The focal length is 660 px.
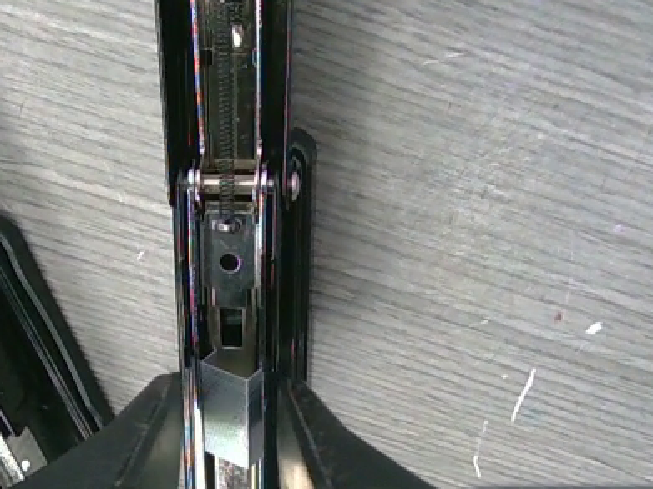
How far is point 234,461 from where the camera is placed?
144mm

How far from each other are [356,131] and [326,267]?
0.111ft

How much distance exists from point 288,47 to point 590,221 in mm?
80

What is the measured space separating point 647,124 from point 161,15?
10.1 centimetres

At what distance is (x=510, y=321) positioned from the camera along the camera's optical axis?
0.549 feet

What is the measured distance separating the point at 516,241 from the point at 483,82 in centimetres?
3.7

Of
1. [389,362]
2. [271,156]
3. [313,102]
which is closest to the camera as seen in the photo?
[271,156]

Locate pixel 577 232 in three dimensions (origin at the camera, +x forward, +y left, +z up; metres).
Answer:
(0.158, -0.056, 0.002)

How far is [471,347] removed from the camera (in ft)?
0.560

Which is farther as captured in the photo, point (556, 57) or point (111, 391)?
point (111, 391)

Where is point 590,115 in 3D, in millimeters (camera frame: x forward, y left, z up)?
(148, -54, 26)

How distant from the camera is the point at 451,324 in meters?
0.168

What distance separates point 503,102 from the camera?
5.78 inches

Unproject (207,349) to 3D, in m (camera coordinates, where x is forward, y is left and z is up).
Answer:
(0.139, 0.026, -0.023)

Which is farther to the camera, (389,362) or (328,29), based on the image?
(389,362)

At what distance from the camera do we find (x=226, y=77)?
0.122 m

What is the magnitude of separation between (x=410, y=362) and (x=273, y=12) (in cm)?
9.5

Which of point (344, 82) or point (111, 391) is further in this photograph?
point (111, 391)

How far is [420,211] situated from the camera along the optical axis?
157mm

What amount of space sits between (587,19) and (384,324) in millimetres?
79

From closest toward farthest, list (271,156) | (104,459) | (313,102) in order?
(104,459) < (271,156) < (313,102)

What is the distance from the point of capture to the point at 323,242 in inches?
6.32

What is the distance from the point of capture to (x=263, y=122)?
0.410 feet
